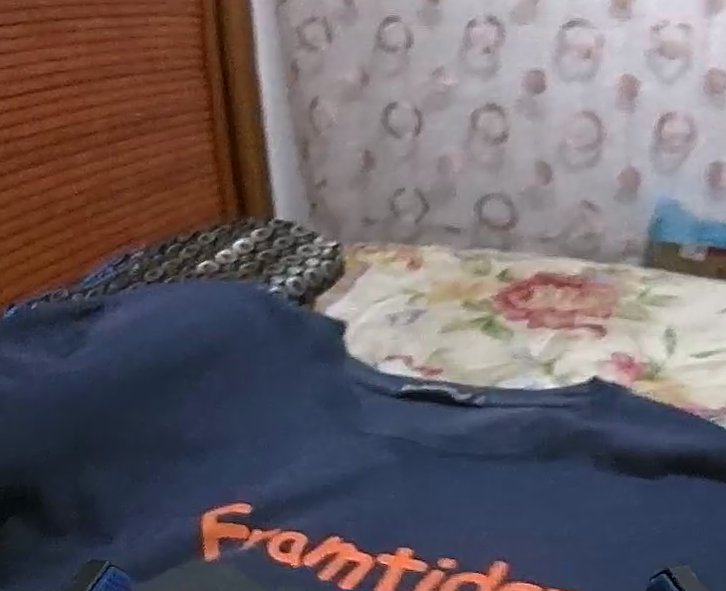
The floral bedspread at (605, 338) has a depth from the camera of 105.8 cm.
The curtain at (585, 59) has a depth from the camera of 184.6 cm.
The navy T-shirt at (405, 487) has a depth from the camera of 30.2 cm.
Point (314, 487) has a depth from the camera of 30.7 cm.
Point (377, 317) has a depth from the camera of 121.5 cm.
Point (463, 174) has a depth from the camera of 214.7 cm.
